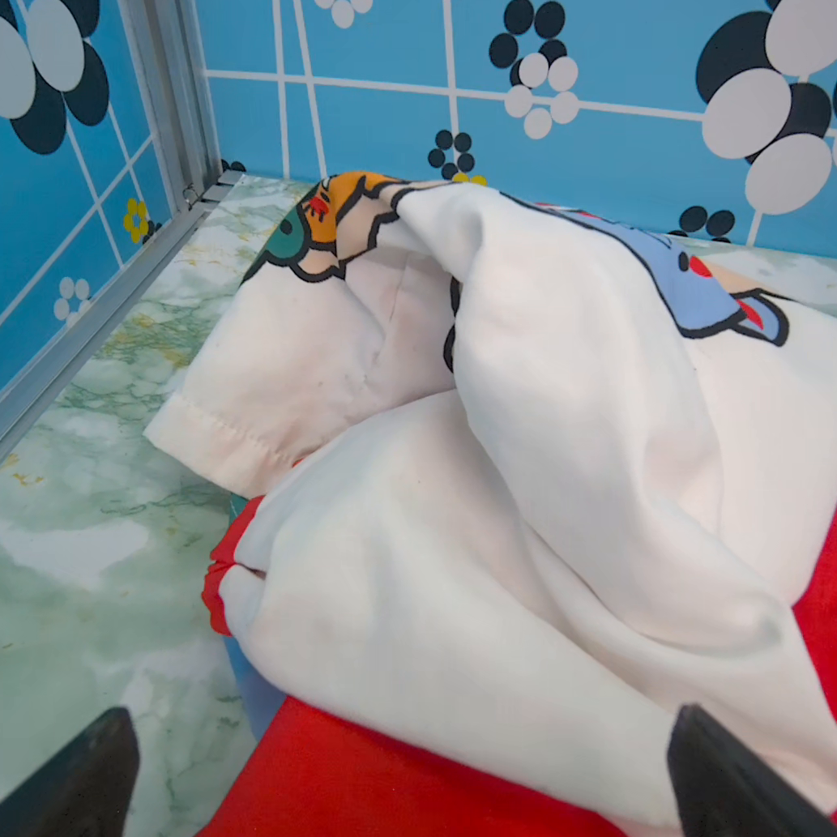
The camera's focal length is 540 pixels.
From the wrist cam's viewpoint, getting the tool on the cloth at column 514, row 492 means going up.
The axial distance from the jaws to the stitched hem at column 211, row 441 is thirteen centimetres.
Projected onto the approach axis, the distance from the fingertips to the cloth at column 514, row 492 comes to five centimetres.
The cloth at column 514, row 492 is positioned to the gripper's right.
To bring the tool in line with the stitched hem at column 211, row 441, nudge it left.
